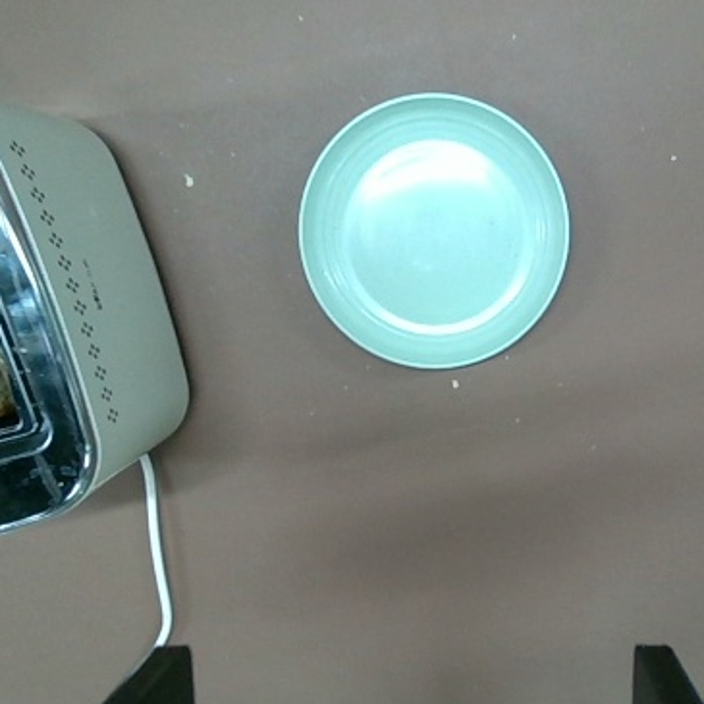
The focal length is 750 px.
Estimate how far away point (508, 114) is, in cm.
55.5
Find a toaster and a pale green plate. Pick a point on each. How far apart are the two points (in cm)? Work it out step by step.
Toaster: pixel (26, 191), depth ≈ 40.9 cm
Pale green plate: pixel (433, 220), depth ≈ 56.4 cm
Difference across the image ≈ 21.9 cm
Depth difference = 56.4 − 40.9 = 15.5 cm
Distance = √(difference across the image² + depth difference²) = √(21.9² + 15.5²) = 26.8 cm
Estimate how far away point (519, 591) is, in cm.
63.1
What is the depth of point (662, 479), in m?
0.614
